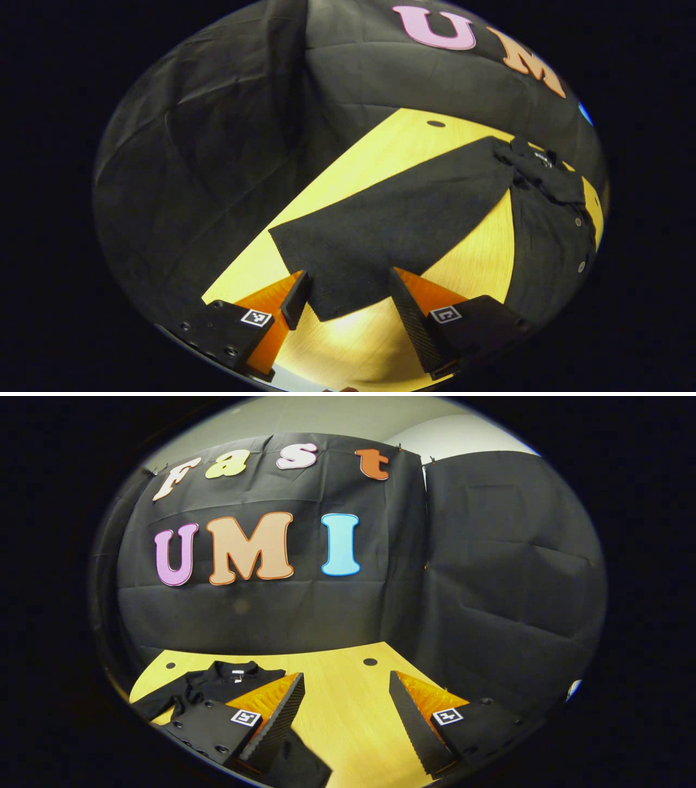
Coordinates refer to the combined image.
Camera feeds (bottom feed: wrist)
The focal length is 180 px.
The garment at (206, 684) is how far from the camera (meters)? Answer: 0.391
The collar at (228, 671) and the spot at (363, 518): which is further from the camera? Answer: spot at (363, 518)
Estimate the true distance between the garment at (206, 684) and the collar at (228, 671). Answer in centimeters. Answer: 10.8
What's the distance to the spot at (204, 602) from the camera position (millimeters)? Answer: 569
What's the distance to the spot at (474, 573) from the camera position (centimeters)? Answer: 59.7
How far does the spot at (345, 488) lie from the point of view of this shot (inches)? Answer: 24.4
